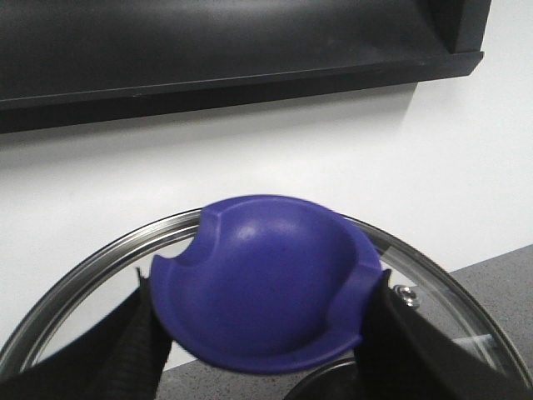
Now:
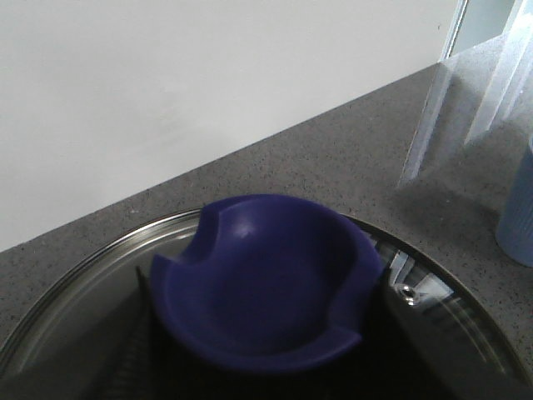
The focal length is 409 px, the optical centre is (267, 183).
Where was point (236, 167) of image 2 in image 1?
hidden
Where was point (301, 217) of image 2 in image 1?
moved
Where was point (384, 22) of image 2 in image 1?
[517, 194]
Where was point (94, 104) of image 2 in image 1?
hidden
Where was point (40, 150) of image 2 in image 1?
hidden
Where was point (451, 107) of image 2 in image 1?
out of view
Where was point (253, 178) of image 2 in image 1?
hidden
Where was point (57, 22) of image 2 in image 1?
hidden
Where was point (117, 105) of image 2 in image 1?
hidden
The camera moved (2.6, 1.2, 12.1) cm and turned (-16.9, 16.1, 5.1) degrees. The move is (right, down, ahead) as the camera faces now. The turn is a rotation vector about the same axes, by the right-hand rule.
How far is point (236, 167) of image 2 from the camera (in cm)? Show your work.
In image 1: hidden, so can't triangulate
Depth ≈ 45.4 cm
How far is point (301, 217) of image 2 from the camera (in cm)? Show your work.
In image 1: it moved, so can't triangulate
Depth ≈ 12.7 cm
